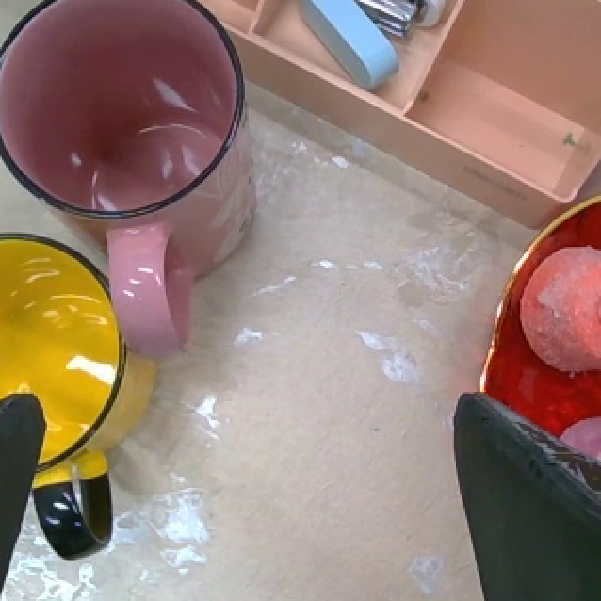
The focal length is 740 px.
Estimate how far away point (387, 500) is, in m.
0.333
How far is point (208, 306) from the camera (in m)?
0.351
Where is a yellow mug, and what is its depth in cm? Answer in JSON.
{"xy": [6, 317], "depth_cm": 32.6}
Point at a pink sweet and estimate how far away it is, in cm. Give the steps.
Position in the image: (564, 291)
Opposite edges: (562, 369), (598, 252)
Size in the image = √((598 - 562)² + (369 - 252)²) = 122 px
Actual size ≈ 5.2 cm
Distance from the camera = focal length · actual size / size in the image = 740 · 5.2 / 122 = 31.5 cm
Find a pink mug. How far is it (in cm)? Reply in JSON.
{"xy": [115, 91], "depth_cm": 30.8}
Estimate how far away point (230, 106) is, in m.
0.270
